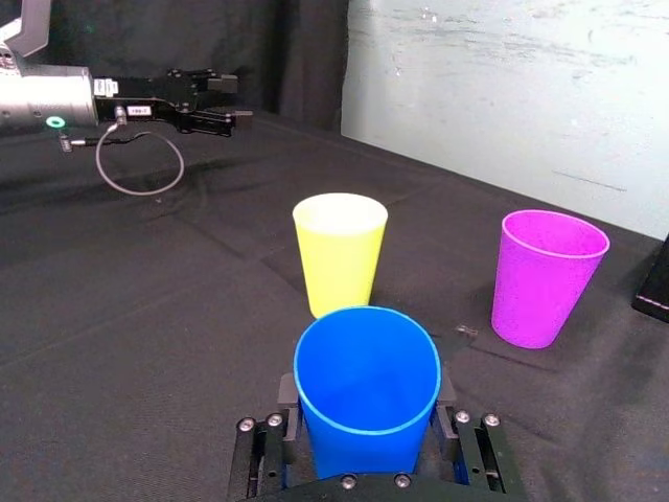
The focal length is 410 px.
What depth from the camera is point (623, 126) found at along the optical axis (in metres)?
0.626

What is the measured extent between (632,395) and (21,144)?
844 mm

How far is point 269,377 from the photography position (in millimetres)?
261

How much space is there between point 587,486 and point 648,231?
595 millimetres

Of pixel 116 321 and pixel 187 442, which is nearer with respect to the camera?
pixel 187 442

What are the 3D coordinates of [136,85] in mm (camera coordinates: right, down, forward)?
(-204, -174, 412)

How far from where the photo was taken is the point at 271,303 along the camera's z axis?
12.78 inches

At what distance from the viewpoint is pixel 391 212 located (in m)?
0.467

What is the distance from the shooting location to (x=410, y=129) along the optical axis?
0.943 meters

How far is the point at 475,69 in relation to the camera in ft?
2.560

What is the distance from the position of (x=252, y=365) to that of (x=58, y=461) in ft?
0.367

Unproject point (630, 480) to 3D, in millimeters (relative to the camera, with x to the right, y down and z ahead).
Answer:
(149, 113, 208)

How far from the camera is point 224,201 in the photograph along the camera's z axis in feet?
1.598

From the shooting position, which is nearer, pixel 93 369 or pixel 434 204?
pixel 93 369

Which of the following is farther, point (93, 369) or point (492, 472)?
point (93, 369)

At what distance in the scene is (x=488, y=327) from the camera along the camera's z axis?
11.98 inches

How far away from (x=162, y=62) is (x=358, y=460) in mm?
876

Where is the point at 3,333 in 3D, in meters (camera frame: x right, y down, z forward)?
(-0.240, 0.054, 0.292)

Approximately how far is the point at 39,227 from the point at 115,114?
148mm

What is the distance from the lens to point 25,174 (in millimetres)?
552

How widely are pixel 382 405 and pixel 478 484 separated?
71 mm

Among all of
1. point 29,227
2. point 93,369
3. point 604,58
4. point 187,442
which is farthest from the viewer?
point 604,58

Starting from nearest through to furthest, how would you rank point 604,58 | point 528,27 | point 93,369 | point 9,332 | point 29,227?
point 93,369, point 9,332, point 29,227, point 604,58, point 528,27
